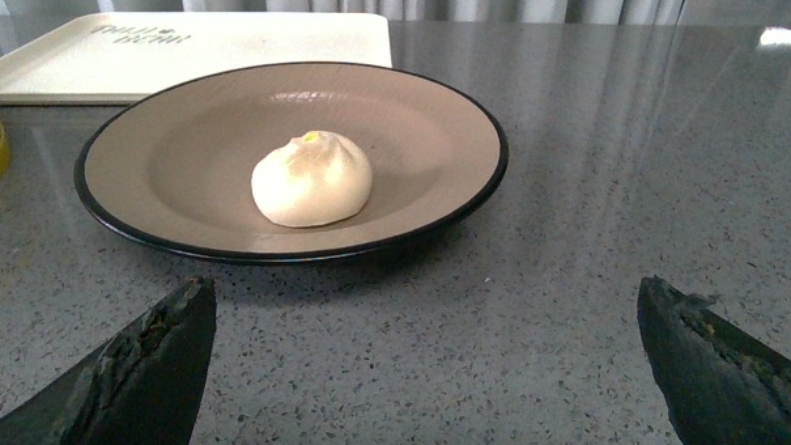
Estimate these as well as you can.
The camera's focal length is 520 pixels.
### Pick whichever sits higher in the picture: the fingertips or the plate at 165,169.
the plate at 165,169

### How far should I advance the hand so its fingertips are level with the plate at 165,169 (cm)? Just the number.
17.5

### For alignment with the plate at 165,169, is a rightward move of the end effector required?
no

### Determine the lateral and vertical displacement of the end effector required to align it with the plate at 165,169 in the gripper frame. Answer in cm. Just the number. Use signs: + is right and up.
-12.4, -7.2

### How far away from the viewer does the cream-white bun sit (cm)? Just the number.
24.1

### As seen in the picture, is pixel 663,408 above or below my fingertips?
below

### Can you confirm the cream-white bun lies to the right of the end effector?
no

